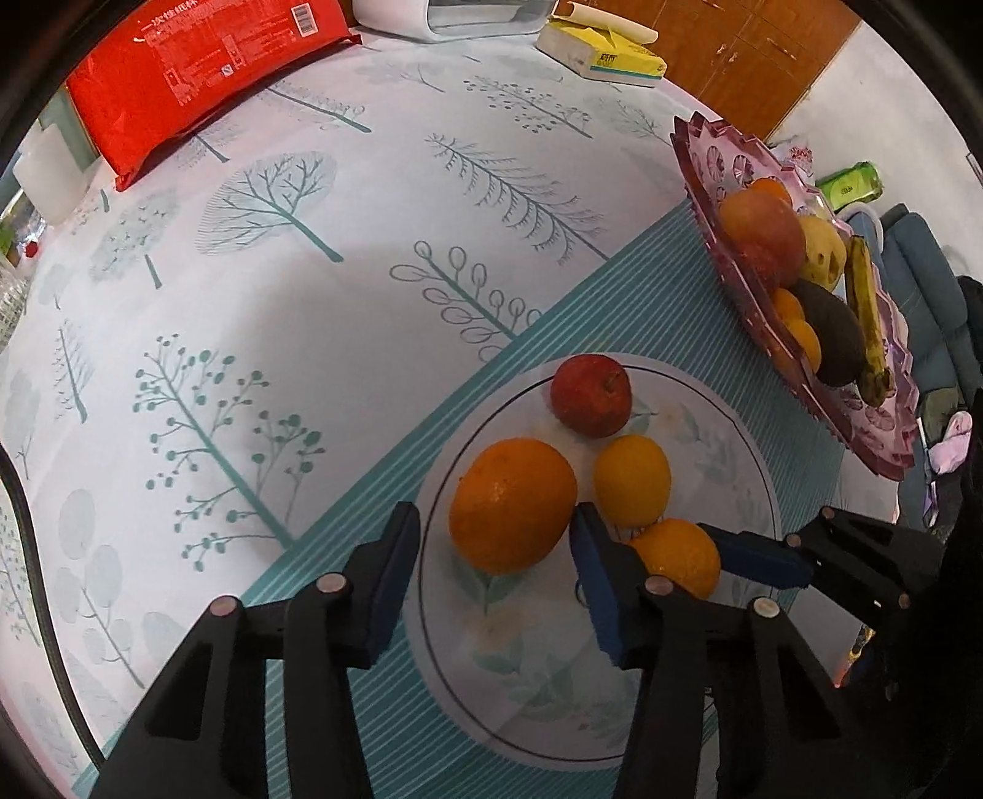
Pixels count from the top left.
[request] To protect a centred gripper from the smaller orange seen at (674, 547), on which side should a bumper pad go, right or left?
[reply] Right
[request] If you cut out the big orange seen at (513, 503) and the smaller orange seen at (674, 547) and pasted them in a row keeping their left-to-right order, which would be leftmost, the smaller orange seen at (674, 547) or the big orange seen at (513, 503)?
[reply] The big orange
